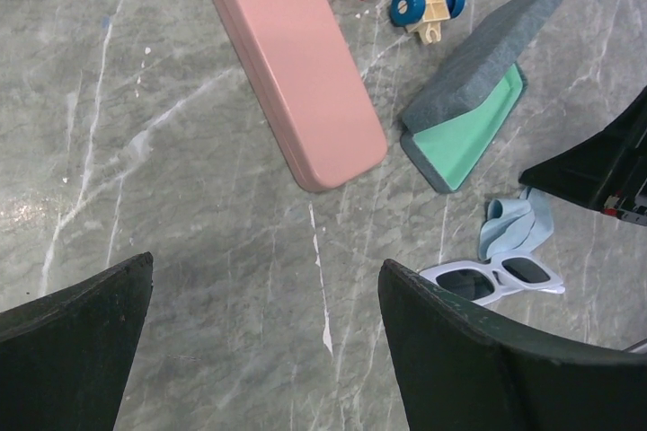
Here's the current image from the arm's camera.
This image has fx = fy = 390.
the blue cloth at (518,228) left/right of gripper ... Right
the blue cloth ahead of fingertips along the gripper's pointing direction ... 13.7 cm
